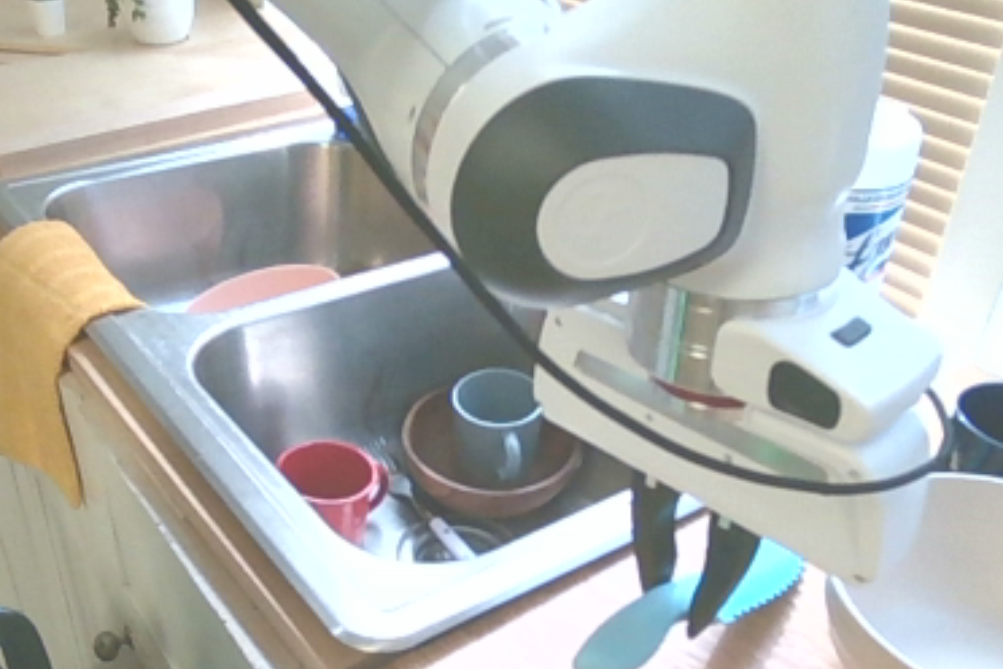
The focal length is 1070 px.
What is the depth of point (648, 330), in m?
0.452
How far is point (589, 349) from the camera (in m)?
0.526
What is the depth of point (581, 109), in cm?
34.6
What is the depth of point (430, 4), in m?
0.428
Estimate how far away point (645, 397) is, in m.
0.508
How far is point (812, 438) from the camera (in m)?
0.430
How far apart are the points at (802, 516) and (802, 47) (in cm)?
19.7
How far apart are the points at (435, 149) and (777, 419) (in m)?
0.180
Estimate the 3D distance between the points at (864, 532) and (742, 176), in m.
0.160
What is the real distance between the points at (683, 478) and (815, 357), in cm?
11.1
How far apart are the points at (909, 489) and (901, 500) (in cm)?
0.6
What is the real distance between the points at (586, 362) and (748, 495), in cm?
10.3
